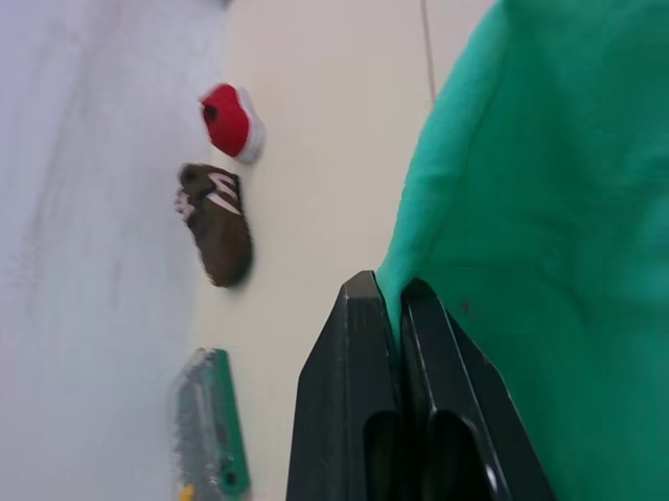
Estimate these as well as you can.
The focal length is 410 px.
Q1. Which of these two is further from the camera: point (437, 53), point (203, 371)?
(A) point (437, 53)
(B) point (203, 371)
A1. B

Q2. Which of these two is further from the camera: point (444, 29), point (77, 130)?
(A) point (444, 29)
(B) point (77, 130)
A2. B

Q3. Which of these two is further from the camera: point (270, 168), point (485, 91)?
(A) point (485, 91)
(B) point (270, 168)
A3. B

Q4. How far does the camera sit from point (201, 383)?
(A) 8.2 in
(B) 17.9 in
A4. B

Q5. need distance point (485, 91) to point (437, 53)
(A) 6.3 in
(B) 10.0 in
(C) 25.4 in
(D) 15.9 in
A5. B

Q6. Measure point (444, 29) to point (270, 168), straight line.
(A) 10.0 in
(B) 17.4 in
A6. A

